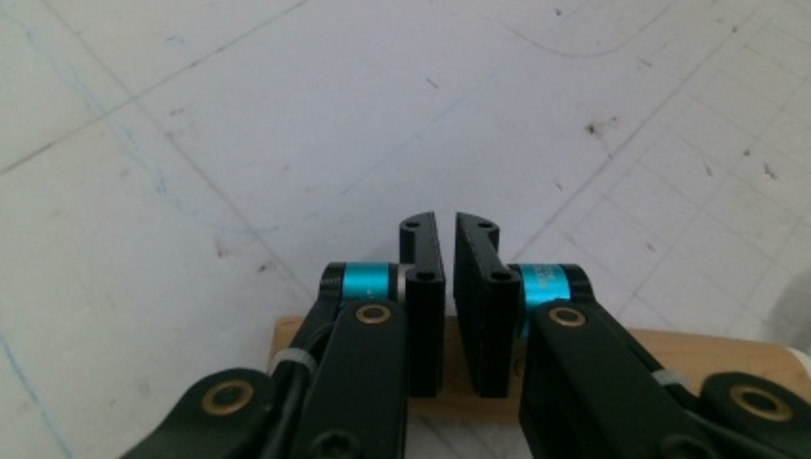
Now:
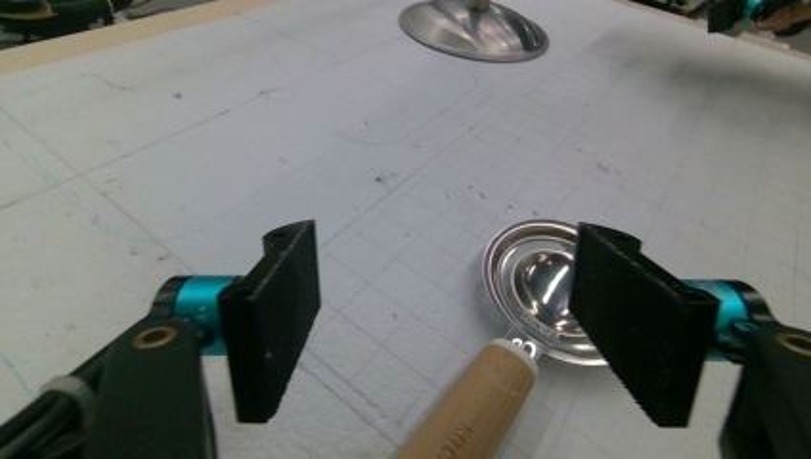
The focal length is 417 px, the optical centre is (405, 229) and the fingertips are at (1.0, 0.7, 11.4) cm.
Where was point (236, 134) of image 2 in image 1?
[354, 30]
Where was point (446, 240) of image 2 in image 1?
[717, 262]
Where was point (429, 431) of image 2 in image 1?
out of view
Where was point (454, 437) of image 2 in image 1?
out of view
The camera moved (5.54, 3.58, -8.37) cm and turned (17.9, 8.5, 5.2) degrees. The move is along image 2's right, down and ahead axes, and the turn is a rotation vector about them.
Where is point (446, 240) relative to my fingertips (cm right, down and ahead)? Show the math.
Same point in image 1: (717, 262)
Lens distortion: small
Without the rotation = (717, 262) rotated by (-17.9, -8.5, -5.2) degrees = (652, 365)
Disparity in x = 652 - 446 = 206 px
Pixels from centre = 652 - 405 = 247 px
Depth = (focal length × move right - pixels from centre × move ahead) / disparity = (417 × 5.54 - 247 × (-8.37)) / 206 = (2310.18 - (-2067.39)) / 206 = 4377.57 / 206 = 21.3 cm
Right of the camera = (x - centre x) × depth / focal length = (446 - 405) × 21.3 / 417 = 2.1 cm
Down from the camera = (y - centre y) × depth / focal length = (240 - 229) × 21.3 / 417 = 0.6 cm
Offset = (right, down, depth) - fingertips = (2.1, 0.6, 21.3) - (1.0, 0.7, 11.4) = (1.1, -0.1, 9.9) cm
Is that point where the fingertips would close? no
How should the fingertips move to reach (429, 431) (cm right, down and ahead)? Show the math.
Same point in image 1: out of view, so can't triangulate
Depth by eye ≈ 12.9 cm
Right of the camera = (x - centre x) × depth / focal length = (429 - 405) × 12.9 / 417 = 0.7 cm
Down from the camera = (y - centre y) × depth / focal length = (431 - 229) × 12.9 / 417 = 6.2 cm
Offset = (right, down, depth) - fingertips = (0.7, 6.2, 12.9) - (1.0, 0.7, 11.4) = (-0.3, 5.5, 1.5) cm
Is that point where the fingertips would close? no
